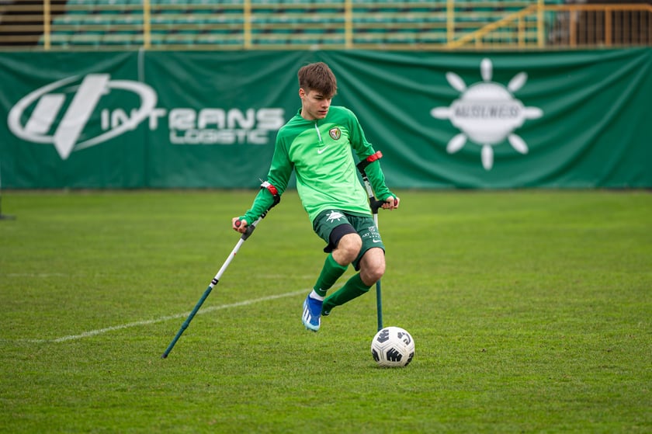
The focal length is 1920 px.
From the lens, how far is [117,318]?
47.6 feet

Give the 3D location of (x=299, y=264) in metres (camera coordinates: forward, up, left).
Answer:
(21.11, -0.52, 0.29)

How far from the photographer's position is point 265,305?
51.9 ft

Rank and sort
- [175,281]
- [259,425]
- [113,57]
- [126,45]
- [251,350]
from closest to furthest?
[259,425] → [251,350] → [175,281] → [113,57] → [126,45]

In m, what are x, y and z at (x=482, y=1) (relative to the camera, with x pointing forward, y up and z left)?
(46.81, 5.27, -3.82)

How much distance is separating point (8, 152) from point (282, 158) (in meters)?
27.9

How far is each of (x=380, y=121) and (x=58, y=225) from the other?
11.5 meters

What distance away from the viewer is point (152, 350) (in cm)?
1216

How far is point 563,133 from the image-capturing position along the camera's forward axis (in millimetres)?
38594

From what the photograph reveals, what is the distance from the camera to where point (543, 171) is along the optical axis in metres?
38.8

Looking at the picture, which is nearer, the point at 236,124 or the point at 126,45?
the point at 236,124

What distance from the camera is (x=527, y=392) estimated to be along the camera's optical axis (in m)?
9.83

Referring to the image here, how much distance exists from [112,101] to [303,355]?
2811 centimetres

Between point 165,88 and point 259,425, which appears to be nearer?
point 259,425

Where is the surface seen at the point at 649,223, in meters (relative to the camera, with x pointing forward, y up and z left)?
(28.55, -0.09, -4.81)

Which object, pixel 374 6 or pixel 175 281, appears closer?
pixel 175 281

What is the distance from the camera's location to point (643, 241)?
24.4 meters

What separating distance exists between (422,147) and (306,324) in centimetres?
2684

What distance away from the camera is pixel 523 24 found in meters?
43.6

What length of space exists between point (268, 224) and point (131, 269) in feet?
31.9

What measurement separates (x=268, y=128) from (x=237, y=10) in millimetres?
11662

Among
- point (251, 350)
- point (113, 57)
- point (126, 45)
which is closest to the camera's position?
point (251, 350)

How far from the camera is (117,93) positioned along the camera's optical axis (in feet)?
129
